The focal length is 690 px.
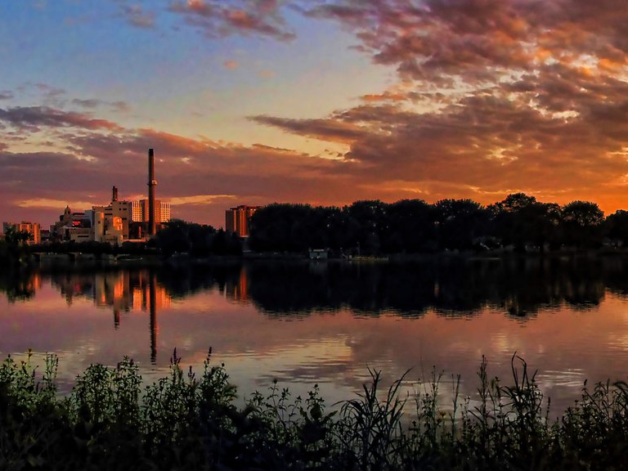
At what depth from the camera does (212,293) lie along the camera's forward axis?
6045 cm

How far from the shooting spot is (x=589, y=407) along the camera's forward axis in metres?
10.7

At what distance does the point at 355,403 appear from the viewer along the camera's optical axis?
22.7 ft

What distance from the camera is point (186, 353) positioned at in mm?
26711

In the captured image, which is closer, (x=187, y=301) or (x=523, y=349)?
(x=523, y=349)

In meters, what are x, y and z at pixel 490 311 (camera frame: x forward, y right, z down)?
(39.69, 10.28, 4.47)

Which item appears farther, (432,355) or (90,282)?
(90,282)

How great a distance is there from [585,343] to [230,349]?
13.9 metres

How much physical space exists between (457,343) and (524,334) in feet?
12.9

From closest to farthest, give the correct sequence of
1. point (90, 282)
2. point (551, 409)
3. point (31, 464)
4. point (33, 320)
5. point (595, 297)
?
point (31, 464) < point (551, 409) < point (33, 320) < point (595, 297) < point (90, 282)

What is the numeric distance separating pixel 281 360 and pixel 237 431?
1804 centimetres

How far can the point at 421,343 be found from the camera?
28.2 meters

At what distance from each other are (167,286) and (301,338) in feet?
141

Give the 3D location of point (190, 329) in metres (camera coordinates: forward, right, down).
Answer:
(34.86, -6.17, 4.75)

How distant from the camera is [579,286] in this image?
192 feet

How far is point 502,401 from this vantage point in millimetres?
15010

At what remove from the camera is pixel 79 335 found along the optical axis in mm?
32891

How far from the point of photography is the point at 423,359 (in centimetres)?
2422

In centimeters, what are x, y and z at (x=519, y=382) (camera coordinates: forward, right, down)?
(1818, 551, 394)

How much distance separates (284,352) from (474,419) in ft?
42.3

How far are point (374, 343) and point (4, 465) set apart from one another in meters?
22.7

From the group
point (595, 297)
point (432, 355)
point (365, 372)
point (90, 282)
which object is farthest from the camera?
point (90, 282)

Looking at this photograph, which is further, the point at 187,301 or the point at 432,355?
the point at 187,301
